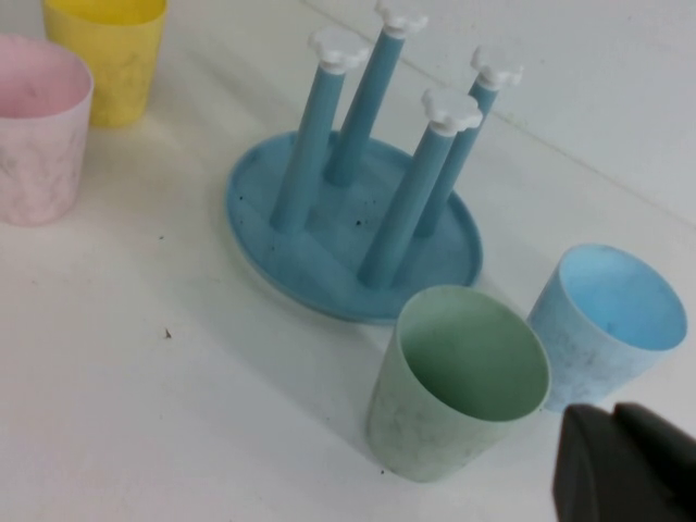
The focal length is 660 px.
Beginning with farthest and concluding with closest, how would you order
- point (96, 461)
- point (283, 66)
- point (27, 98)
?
point (283, 66), point (27, 98), point (96, 461)

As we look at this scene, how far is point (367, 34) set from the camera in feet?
2.186

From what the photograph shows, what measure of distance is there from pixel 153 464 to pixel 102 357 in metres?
0.067

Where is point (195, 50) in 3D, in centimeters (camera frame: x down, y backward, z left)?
(-19.0, -56.2, 12.8)

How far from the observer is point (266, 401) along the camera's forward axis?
360 mm

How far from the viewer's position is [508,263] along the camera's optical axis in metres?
0.503

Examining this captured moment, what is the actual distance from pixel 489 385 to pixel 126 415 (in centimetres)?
18.7

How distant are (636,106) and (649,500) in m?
0.575

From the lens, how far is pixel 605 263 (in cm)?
40.1

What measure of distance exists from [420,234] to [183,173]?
17.4 cm

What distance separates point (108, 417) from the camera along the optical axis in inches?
12.94

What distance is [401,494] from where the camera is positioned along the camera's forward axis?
1.139 ft

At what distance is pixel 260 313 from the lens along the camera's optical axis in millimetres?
398

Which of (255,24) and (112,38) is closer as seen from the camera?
(112,38)

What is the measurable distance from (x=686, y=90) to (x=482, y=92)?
0.259 meters

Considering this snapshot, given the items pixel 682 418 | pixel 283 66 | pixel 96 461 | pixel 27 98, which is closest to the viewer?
pixel 96 461

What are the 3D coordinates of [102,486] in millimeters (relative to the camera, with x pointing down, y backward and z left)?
(97, -306, 112)

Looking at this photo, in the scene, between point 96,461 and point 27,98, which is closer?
point 96,461

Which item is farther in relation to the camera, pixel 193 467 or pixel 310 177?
pixel 310 177

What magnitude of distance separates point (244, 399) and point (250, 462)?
0.036 metres

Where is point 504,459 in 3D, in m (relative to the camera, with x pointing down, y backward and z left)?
(0.106, -0.380, -0.091)

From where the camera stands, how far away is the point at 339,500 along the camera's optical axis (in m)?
0.335

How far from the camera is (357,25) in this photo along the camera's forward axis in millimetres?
665
